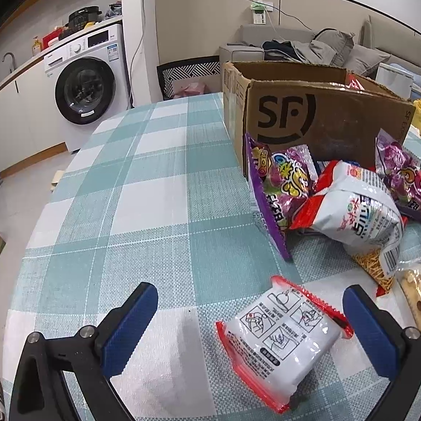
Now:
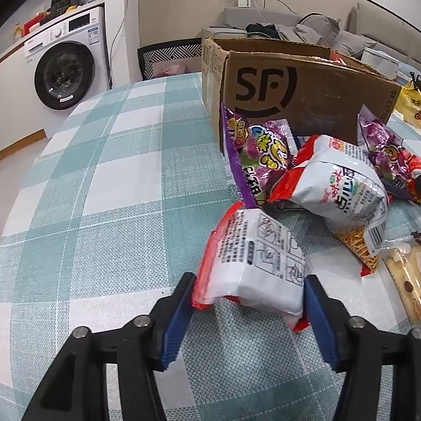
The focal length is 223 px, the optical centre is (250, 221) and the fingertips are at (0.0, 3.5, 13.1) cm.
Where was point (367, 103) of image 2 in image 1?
[384, 127]
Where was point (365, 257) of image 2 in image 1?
[380, 279]
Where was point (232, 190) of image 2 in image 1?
[256, 216]
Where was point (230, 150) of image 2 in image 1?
[254, 179]
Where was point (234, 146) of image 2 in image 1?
[258, 175]
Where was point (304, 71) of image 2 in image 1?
[322, 97]
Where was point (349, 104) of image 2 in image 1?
[366, 129]
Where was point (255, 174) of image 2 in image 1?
[278, 201]
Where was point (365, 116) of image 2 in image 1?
[383, 139]
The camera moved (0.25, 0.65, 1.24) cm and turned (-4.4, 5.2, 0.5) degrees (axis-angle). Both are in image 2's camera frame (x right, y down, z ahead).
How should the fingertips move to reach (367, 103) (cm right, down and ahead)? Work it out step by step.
In image 1: (384, 127)
Lens distortion: too large to triangulate
Estimated depth ≈ 23.4 cm
Right of the camera ≈ 15.4 cm
Down from the camera ≈ -15.4 cm
Offset = (right, down, depth) - fingertips = (15.4, -15.4, 23.4) - (0.0, 3.5, 13.1) = (15.4, -18.9, 10.3) cm
Would the fingertips close on that exact spot? no
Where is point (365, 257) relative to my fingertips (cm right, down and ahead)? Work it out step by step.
In image 1: (380, 279)
Lens distortion: too large to triangulate
Estimated depth ≈ 16.4 cm
Right of the camera ≈ 9.5 cm
Down from the camera ≈ 3.0 cm
Offset = (right, down, depth) - fingertips = (9.5, 3.0, 16.4) - (0.0, 3.5, 13.1) = (9.5, -0.5, 3.3) cm
Would the fingertips close on that exact spot? no
